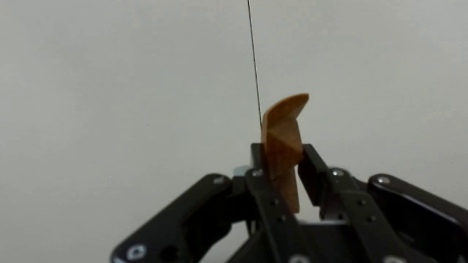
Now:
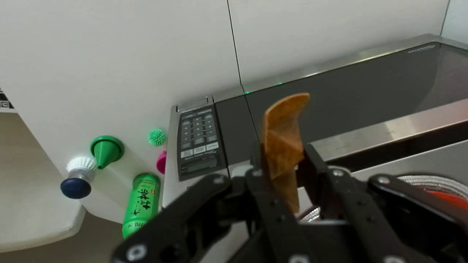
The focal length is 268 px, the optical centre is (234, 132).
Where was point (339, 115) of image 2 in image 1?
out of view
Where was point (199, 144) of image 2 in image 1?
out of view
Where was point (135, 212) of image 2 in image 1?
out of view
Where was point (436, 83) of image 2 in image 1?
out of view
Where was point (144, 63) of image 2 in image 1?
[129, 211]
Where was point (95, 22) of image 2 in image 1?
[72, 152]
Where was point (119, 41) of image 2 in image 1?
[99, 179]
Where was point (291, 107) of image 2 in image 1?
moved
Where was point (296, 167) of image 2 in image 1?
moved
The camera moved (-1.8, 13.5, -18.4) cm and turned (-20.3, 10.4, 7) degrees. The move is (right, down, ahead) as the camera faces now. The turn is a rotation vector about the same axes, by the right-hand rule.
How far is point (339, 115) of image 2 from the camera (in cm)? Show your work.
Same point in image 1: out of view, so can't triangulate
Depth: about 39.0 cm
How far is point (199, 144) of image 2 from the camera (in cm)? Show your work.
Same point in image 1: out of view, so can't triangulate
Depth: about 41.5 cm
